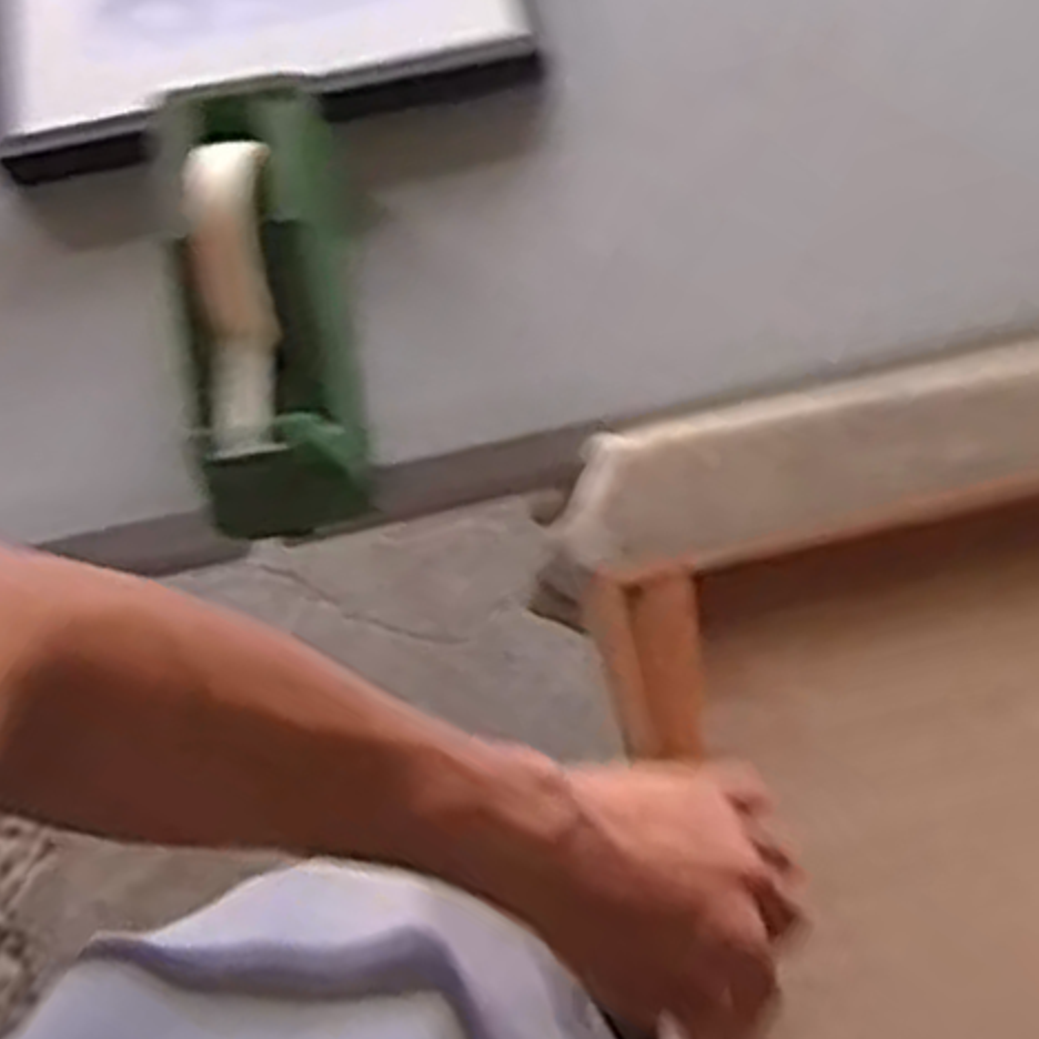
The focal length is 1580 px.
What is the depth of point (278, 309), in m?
0.71
